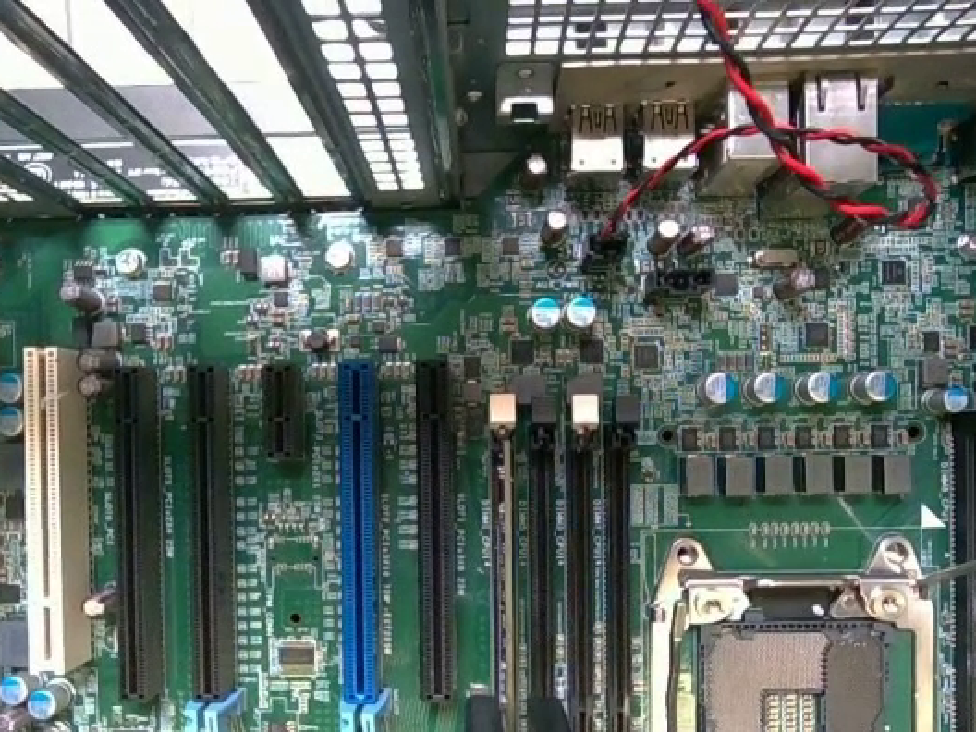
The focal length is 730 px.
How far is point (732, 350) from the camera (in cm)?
19.7
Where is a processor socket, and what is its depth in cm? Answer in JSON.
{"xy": [793, 707], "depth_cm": 19.5}
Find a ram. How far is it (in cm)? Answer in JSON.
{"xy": [511, 588], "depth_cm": 19.4}
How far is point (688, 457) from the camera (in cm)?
19.3
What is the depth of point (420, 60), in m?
0.123
